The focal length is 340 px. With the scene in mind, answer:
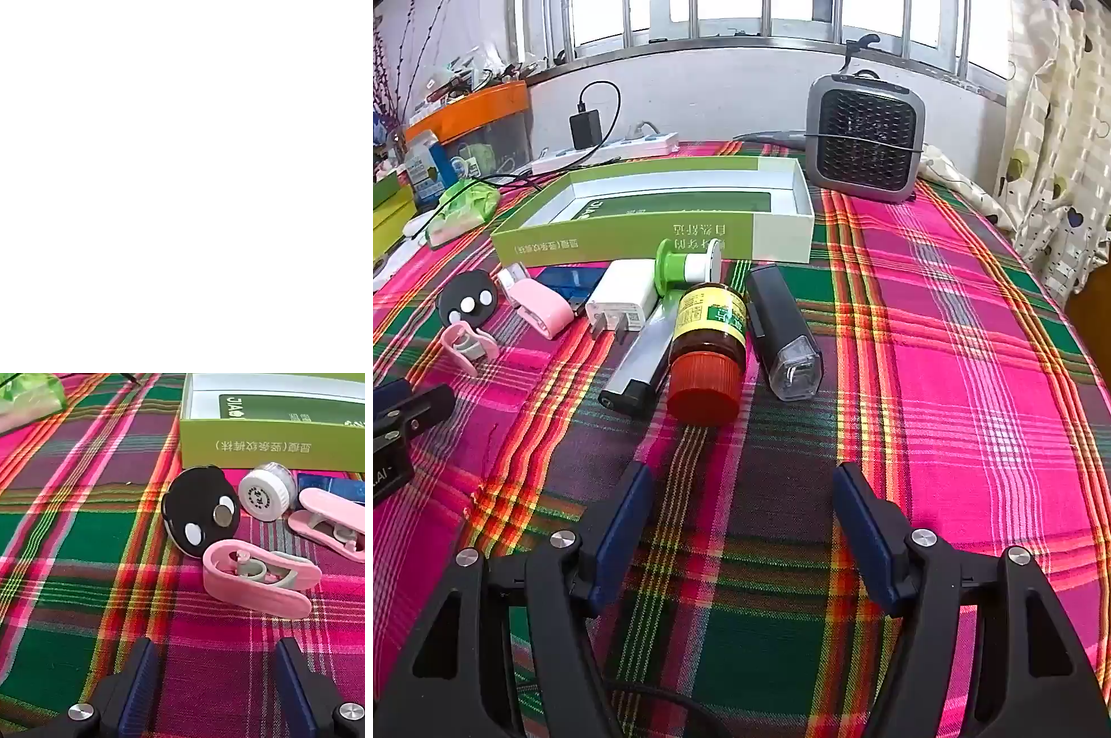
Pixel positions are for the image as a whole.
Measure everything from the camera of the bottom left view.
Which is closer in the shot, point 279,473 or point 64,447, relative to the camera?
point 279,473

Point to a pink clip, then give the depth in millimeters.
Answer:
(259, 580), 132 millimeters

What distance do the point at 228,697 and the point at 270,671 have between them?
0.75 inches

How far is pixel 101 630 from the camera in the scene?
0.137 metres

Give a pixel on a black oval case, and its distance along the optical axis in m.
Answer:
[202, 517], 0.150 m

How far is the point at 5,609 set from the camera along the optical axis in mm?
148

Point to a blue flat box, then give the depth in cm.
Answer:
(344, 492), 16.3 cm

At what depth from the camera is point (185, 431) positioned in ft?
0.619

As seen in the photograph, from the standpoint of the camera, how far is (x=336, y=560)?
152 mm

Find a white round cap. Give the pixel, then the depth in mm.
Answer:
[267,492], 159 mm

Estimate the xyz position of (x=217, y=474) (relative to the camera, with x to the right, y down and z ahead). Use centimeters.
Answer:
(1.6, -3.9, 15.6)

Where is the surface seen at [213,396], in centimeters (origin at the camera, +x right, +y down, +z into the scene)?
(2.7, -15.0, 29.0)

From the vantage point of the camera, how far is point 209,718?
108 millimetres

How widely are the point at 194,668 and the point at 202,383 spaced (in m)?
0.273

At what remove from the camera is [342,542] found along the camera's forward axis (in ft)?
0.499

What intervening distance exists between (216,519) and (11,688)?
11.7 cm

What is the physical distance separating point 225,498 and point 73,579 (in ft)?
0.271

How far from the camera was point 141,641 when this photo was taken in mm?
116

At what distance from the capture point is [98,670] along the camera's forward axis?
12.4 cm

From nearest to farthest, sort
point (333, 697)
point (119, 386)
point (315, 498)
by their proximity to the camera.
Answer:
point (333, 697)
point (315, 498)
point (119, 386)

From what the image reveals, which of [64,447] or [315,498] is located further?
[64,447]
